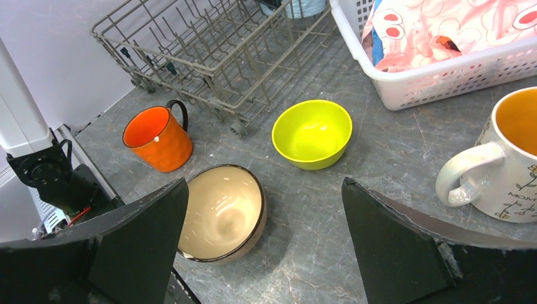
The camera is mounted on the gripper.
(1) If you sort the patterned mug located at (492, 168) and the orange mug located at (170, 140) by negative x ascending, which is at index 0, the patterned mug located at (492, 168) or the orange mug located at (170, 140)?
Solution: the patterned mug
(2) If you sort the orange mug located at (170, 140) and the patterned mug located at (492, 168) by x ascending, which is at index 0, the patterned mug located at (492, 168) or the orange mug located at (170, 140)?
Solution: the orange mug
